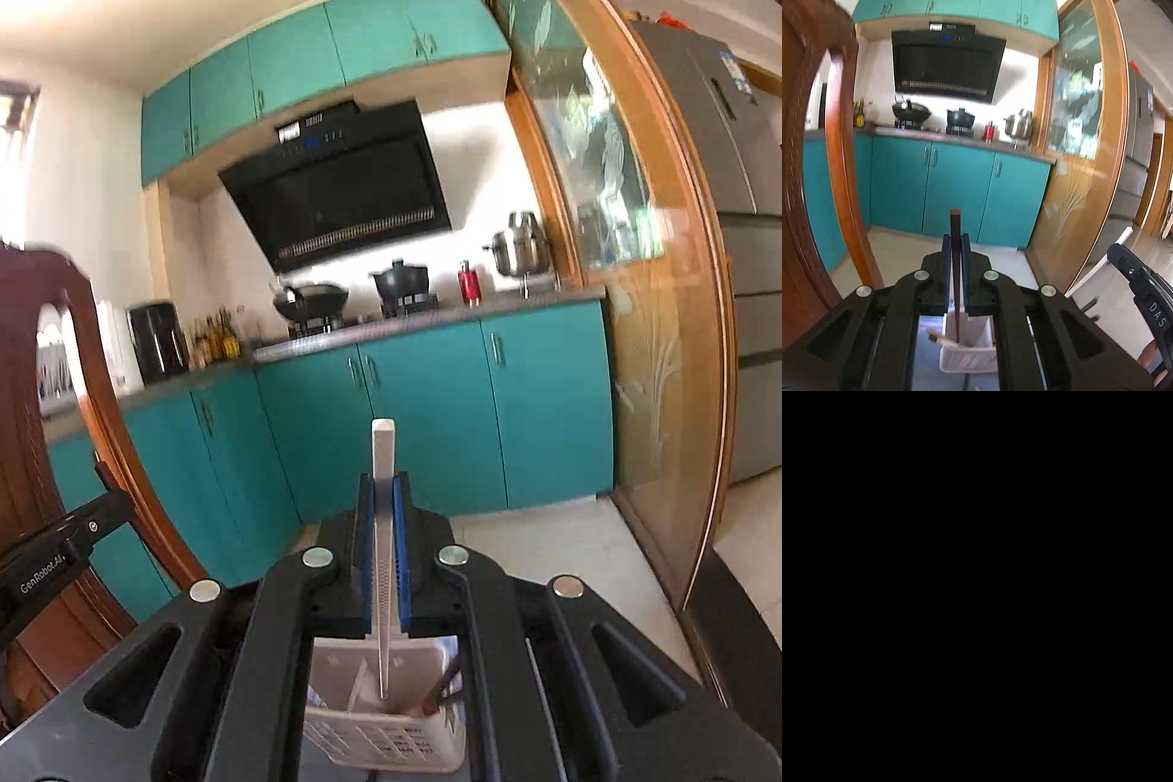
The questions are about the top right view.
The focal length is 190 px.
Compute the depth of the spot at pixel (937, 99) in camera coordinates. 147.7 cm
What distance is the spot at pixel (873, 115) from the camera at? 143.3 cm
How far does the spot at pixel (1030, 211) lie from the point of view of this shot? 136.0 cm
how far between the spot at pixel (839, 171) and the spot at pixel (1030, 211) 131.3 cm
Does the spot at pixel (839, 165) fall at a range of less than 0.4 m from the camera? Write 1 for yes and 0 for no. 1
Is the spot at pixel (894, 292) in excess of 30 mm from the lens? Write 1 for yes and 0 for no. 1
